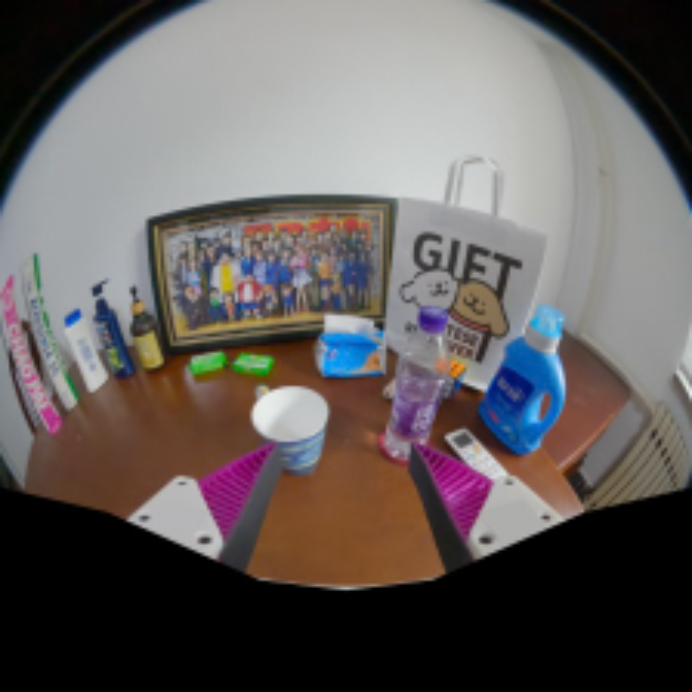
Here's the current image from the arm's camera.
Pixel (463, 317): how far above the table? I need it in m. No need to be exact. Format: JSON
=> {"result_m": 0.15}
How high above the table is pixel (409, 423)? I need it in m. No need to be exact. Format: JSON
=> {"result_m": 0.09}
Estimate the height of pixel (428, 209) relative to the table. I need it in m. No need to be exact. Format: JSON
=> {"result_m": 0.33}
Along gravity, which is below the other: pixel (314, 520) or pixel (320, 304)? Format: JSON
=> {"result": "pixel (314, 520)"}
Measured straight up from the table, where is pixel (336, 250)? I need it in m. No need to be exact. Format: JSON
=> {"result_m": 0.21}
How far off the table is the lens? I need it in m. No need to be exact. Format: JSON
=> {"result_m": 0.35}
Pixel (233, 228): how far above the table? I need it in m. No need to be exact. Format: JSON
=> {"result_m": 0.28}
